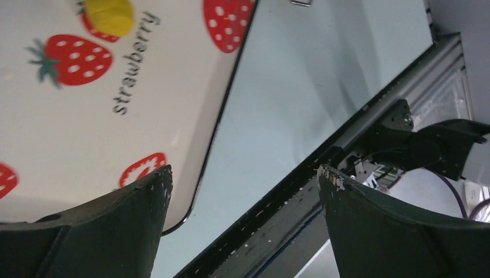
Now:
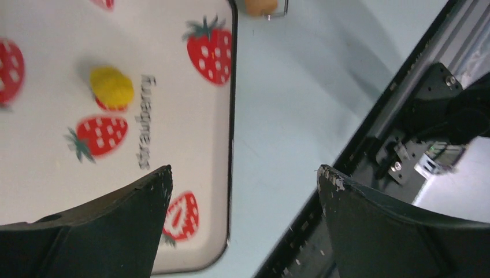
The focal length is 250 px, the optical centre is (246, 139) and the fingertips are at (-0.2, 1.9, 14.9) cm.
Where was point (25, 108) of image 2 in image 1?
out of view
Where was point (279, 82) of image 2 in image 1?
[280, 70]
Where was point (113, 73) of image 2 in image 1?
out of view
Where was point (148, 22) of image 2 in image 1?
out of view
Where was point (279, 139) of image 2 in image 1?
[263, 125]
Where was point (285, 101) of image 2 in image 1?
[279, 89]
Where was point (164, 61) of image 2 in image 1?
[175, 5]
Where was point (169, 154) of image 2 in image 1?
[151, 108]
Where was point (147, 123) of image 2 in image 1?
[136, 66]
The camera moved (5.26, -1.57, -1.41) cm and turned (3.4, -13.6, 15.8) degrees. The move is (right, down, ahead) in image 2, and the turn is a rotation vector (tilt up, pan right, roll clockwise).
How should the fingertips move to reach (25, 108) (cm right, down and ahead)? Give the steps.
In image 1: out of view, so can't triangulate
Depth ≈ 26.1 cm
Right of the camera ≈ -23.4 cm
Down from the camera ≈ -3.3 cm
From the fingertips = (right, down, depth) - fingertips = (-23.4, -3.3, 26.1) - (-0.2, 1.9, 14.9) = (-23.2, -5.2, 11.2) cm
Between the fingers? no
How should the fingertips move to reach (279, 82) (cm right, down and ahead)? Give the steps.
In image 1: (280, 70)
Lens distortion: small
Without the rotation = (280, 70) rotated by (-3.4, 13.6, -15.8) degrees = (322, 67)
Disparity in x = 322 - 279 = 43 px
Pixels from centre = 322 - 246 = 76 px
Depth = (focal length × move right - pixels from centre × move ahead) / disparity = (250 × 5.26 - 76 × (-1.41)) / 43 = (1315 - (-107.16)) / 43 = 1422.16 / 43 = 33.1 cm
Right of the camera = (x - centre x) × depth / focal length = (279 - 246) × 33.1 / 250 = 4.4 cm
Down from the camera = (y - centre y) × depth / focal length = (82 - 139) × 33.1 / 250 = -7.5 cm
From the fingertips = (right, down, depth) - fingertips = (4.4, -7.5, 33.1) - (-0.2, 1.9, 14.9) = (4.6, -9.4, 18.2) cm
Between the fingers? no
